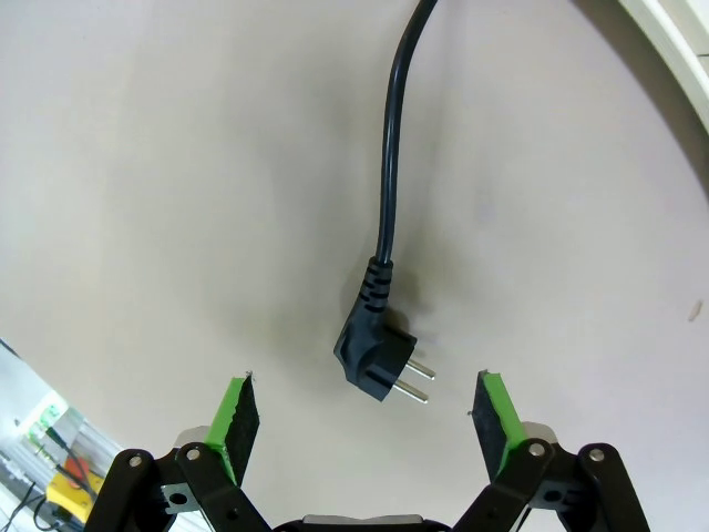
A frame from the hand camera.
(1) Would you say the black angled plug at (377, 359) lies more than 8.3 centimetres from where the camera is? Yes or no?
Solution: Yes
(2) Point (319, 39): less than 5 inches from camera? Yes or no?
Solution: No
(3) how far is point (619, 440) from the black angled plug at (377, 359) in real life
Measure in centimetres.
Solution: 21.2 centimetres
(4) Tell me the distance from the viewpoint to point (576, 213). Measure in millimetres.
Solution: 182 millimetres
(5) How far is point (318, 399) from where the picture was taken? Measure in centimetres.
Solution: 22.5 centimetres
